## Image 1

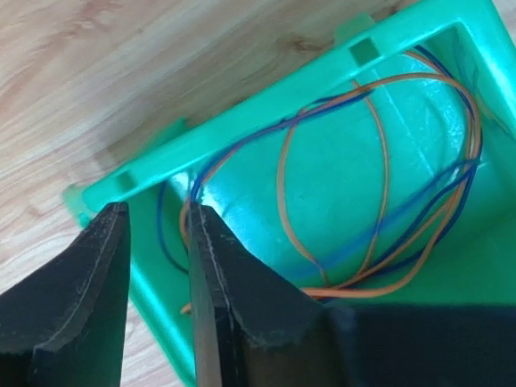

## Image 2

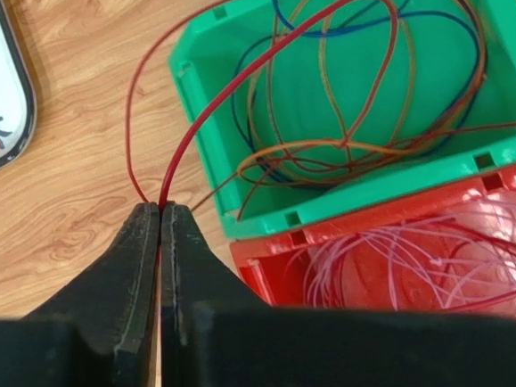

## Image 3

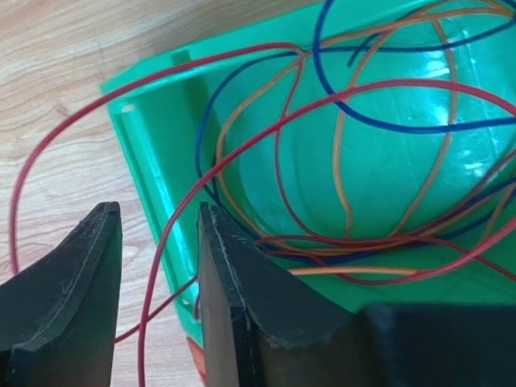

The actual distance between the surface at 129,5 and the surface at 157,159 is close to 0.080 m.
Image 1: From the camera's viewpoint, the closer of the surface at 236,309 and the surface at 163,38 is the surface at 236,309.
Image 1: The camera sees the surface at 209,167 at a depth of 0.272 m.
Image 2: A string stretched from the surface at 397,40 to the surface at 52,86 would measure 0.247 m.
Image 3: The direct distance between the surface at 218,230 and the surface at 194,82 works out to 0.156 m.
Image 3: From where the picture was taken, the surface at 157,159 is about 0.235 m away.
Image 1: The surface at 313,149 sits 0.265 m from the camera.
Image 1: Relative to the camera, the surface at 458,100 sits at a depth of 0.252 m.
